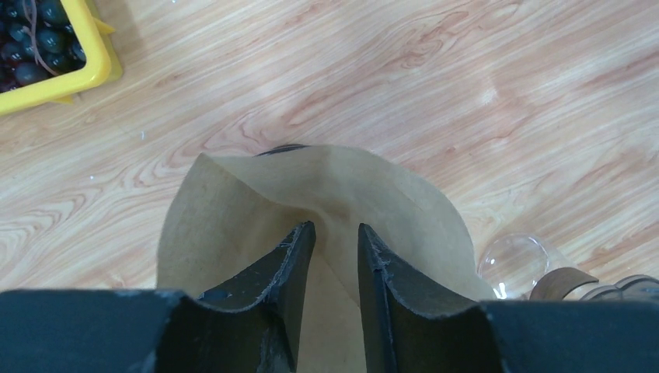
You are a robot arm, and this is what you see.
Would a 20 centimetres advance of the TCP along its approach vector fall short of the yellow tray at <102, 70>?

No.

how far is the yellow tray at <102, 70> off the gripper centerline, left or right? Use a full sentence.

Laterally, the yellow tray at <102, 70> lies away from the gripper tips by 17.5 centimetres to the left.

